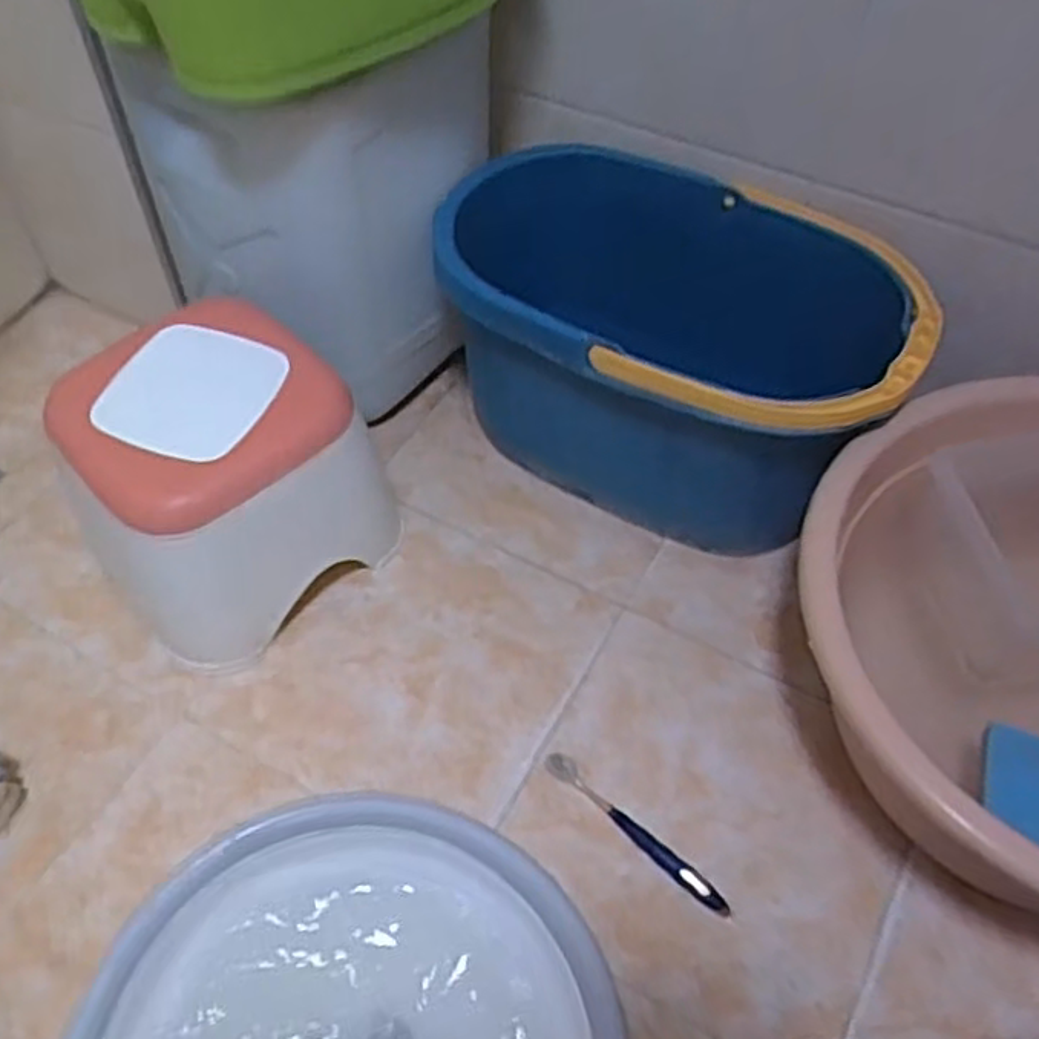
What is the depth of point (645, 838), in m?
0.784
